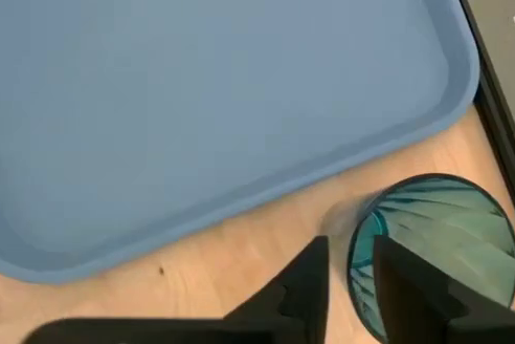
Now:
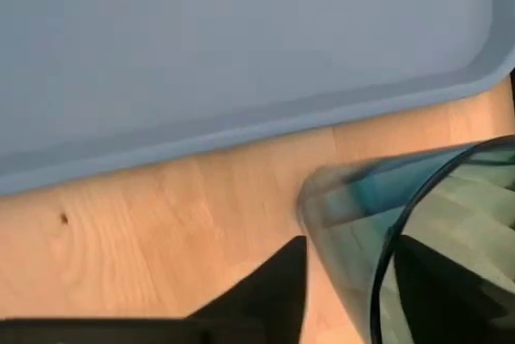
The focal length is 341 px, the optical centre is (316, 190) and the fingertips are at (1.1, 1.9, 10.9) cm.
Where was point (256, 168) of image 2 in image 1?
[287, 215]
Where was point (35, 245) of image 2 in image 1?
[145, 292]
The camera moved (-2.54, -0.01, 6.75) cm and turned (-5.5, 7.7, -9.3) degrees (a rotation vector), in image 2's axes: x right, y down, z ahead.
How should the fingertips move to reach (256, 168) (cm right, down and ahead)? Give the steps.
Same point in image 1: (287, 215)
Lens distortion: small
Corrected for the turn = (287, 215) rotated by (5.5, -7.7, 9.3) degrees = (239, 174)
Parallax in x = 239 - 256 = -17 px
Pixels from centre = 239 - 316 = -77 px
Depth = (focal length * move right - pixels from centre * move ahead) / parallax = (341 * (-2.54) - (-77) * 6.75) / (-17) = (-866.14 - (-519.75)) / (-17) = -346.39 / (-17) = 20.4 cm
Right of the camera = (x - centre x) * depth / focal length = (256 - 316) * 20.4 / 341 = -3.6 cm
Down from the camera = (y - centre y) * depth / focal length = (168 - 190) * 20.4 / 341 = -1.3 cm
From the fingertips = (right, down, depth) - fingertips = (-3.6, -1.3, 20.4) - (1.1, 1.9, 10.9) = (-4.7, -3.2, 9.5) cm
Is that point where the fingertips would close? no
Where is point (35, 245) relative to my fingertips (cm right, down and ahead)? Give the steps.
Same point in image 1: (145, 292)
Lens distortion: small
Corrected for the turn = (145, 292) rotated by (5.5, -7.7, 9.3) degrees = (75, 230)
Parallax in x = 75 - 35 = 40 px
Pixels from centre = 75 - 316 = -241 px
Depth = (focal length * move right - pixels from centre * move ahead) / parallax = (341 * (-2.54) - (-241) * 6.75) / 40 = (-866.14 - (-1626.75)) / 40 = 760.61 / 40 = 19.0 cm
Right of the camera ~ -15.9 cm
Down from the camera ~ 3.1 cm
From the fingertips = (right, down, depth) - fingertips = (-15.9, 3.1, 19.0) - (1.1, 1.9, 10.9) = (-17.0, 1.2, 8.1) cm
Is that point where the fingertips would close? no
